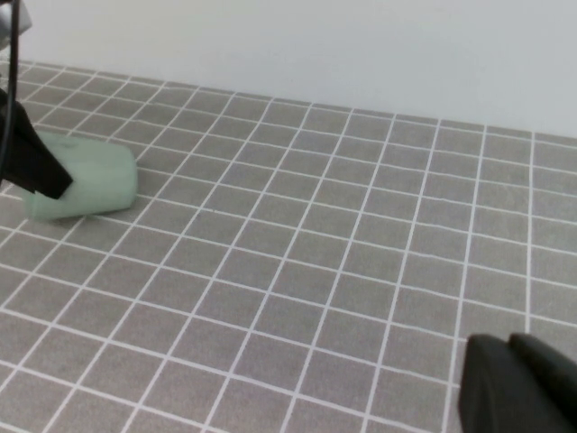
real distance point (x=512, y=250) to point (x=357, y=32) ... 288 millimetres
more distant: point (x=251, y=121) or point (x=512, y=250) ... point (x=251, y=121)
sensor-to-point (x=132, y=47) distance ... 693 millimetres
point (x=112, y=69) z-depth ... 722 millimetres
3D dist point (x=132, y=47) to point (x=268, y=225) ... 340 millimetres
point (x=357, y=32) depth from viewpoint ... 603 millimetres
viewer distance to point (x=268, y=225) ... 510 millimetres
